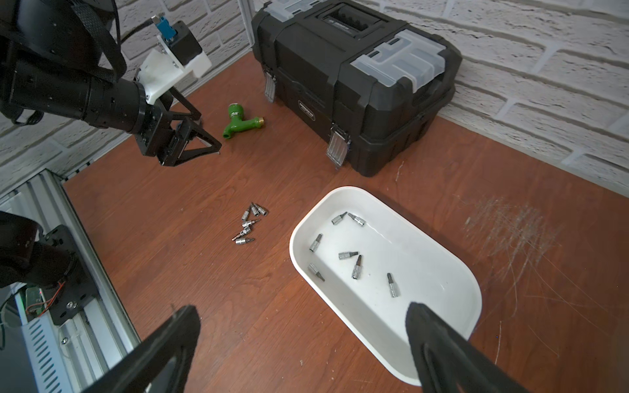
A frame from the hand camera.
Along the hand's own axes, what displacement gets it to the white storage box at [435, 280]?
Right: 20.6 cm, then down: 18.1 cm, then forward: 19.2 cm.

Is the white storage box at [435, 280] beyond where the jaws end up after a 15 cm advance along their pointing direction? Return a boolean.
True

